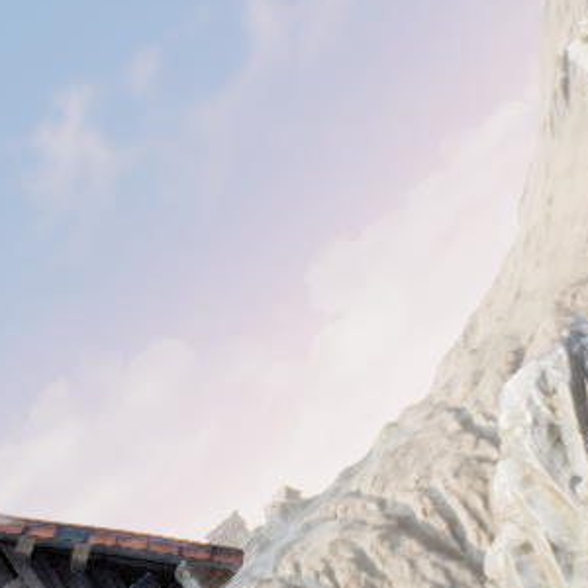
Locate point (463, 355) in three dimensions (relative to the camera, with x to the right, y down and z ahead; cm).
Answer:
(1860, 778, 7692)

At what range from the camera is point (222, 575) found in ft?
11.4

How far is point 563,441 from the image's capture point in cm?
2881

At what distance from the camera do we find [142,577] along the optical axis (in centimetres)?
354

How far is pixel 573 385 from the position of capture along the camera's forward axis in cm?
2903

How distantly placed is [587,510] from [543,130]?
61370mm

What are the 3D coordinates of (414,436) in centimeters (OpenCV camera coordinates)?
(990, 1273, 5622)

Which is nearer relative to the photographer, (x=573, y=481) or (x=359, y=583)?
(x=573, y=481)

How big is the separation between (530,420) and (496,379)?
64.6 feet

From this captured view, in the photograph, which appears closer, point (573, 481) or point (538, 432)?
point (573, 481)

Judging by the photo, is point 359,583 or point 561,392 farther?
point 359,583

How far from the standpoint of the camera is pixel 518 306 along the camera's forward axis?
6348 centimetres

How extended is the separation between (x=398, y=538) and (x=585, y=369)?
16390mm

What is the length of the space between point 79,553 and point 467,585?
3302cm

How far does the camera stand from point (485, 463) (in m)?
39.3

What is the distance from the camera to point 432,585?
3307 centimetres

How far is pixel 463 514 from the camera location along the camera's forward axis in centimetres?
3685

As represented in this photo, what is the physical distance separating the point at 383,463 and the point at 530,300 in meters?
19.3

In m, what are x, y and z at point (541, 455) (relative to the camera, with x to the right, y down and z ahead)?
(10.56, 7.39, 29.54)

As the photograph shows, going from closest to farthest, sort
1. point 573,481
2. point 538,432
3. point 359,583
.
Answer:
point 573,481 → point 538,432 → point 359,583

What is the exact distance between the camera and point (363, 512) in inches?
1837

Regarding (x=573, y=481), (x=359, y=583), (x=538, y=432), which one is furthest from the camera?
(x=359, y=583)

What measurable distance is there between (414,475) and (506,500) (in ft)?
49.1
